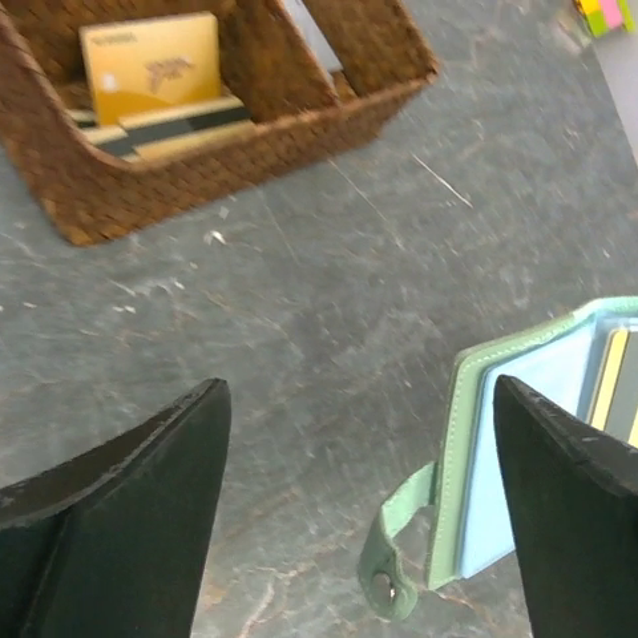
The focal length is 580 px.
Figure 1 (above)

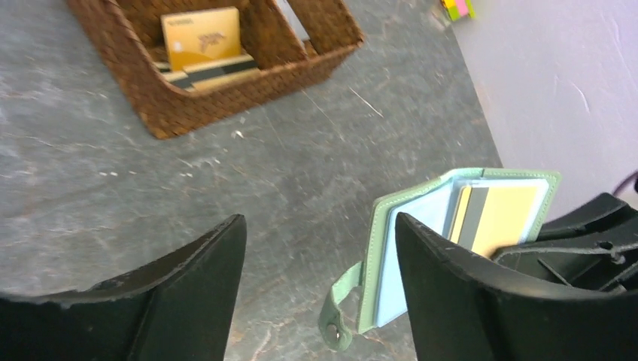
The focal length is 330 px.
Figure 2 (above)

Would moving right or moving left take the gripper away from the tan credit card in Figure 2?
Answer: right
